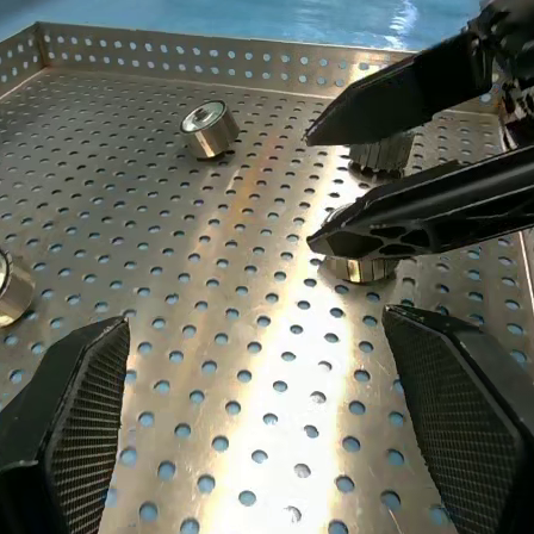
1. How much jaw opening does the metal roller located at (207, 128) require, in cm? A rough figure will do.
4
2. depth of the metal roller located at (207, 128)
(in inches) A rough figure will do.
13
